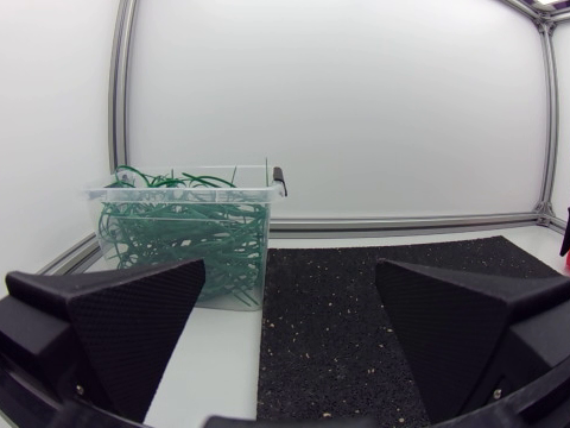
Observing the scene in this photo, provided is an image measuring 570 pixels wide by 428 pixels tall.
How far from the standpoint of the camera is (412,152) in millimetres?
604

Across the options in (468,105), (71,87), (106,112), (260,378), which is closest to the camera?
(260,378)

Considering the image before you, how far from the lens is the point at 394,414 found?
17.7cm

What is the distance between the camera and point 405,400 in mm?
191

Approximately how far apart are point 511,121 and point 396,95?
0.434 metres

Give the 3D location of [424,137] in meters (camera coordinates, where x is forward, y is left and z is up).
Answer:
(0.592, -0.351, 0.187)

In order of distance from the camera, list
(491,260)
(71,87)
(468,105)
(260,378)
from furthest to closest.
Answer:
(468,105) > (491,260) > (71,87) > (260,378)

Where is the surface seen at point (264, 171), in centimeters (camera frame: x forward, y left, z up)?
(44.6, 3.5, 7.0)

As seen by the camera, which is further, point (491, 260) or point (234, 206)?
point (491, 260)

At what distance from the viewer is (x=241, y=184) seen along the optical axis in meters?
0.449

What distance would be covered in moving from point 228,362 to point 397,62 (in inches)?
26.68

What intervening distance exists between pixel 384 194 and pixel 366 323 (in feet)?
1.317

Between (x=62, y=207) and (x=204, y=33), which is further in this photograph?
(x=204, y=33)

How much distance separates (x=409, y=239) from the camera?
59.8 centimetres

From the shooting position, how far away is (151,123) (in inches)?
22.24

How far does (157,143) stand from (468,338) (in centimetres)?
66.7

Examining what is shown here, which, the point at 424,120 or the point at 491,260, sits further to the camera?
the point at 424,120

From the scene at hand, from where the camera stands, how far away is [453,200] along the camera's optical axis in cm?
64.5

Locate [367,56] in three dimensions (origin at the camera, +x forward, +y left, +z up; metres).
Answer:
(0.529, -0.193, 0.364)

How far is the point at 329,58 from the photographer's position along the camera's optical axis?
1.745ft

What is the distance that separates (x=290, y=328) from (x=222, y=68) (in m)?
0.539

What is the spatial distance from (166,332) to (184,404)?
18.9 centimetres

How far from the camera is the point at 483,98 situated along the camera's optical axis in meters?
0.555
